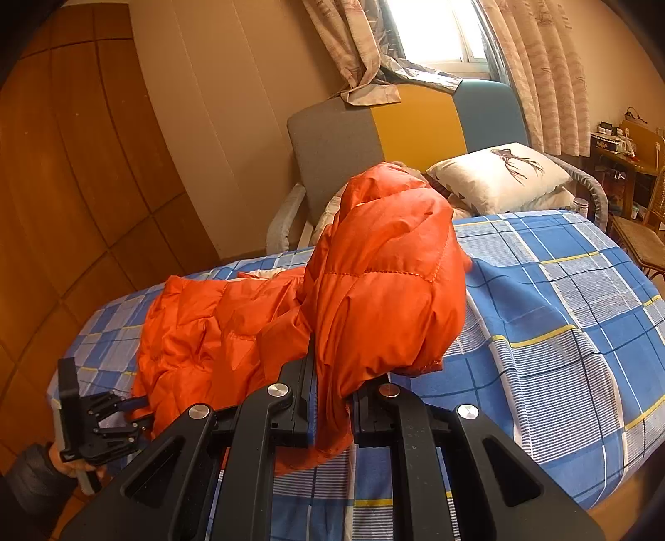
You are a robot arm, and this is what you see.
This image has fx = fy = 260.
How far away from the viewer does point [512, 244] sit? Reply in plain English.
I'd say 37.8 cm.
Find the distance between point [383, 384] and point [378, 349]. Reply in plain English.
Best guess: 1.3 cm.
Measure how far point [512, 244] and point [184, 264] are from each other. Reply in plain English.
They're about 161.9 cm apart.
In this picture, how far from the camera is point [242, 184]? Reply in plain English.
Looks like 140.6 cm.
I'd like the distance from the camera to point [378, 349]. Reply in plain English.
It's 8.2 cm away.
